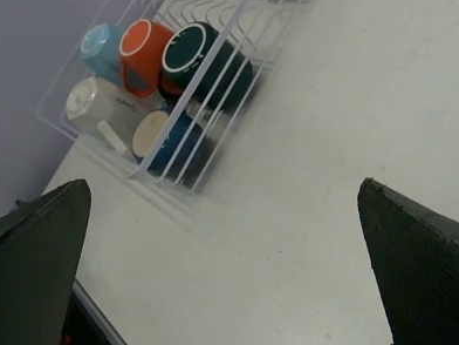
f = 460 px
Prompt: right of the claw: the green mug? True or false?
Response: False

